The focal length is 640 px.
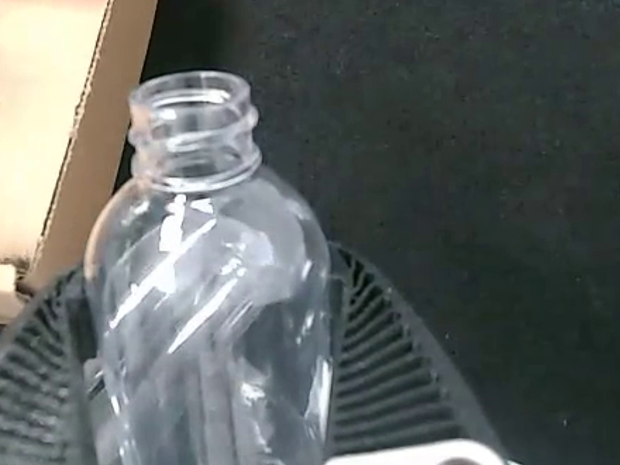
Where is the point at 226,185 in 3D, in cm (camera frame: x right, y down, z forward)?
(-1.5, -0.9, 11.7)

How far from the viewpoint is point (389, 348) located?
105 mm

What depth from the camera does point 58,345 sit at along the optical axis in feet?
0.335

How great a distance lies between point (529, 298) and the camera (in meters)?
0.198

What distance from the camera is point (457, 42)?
230 millimetres

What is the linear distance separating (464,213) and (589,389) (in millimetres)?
60

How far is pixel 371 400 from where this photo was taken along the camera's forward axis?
96mm

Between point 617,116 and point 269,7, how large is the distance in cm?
12.5

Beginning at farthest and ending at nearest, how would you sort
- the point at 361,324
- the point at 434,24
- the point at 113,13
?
the point at 434,24, the point at 113,13, the point at 361,324

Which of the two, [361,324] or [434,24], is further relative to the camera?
[434,24]

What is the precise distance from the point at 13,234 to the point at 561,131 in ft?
0.598

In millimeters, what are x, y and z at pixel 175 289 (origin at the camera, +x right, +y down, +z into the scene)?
(-24, 10, 112)

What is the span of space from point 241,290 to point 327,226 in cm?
9.4

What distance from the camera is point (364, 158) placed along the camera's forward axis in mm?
214

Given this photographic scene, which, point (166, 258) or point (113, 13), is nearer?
point (166, 258)

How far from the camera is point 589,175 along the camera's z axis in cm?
21.3

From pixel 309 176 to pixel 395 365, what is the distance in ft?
0.383

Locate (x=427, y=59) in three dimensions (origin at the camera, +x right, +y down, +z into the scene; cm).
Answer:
(4.1, -6.1, 22.8)

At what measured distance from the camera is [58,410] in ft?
0.300

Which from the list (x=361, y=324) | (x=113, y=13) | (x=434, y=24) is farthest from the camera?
(x=434, y=24)

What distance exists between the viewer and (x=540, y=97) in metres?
0.223

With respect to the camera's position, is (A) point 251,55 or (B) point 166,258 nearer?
(B) point 166,258
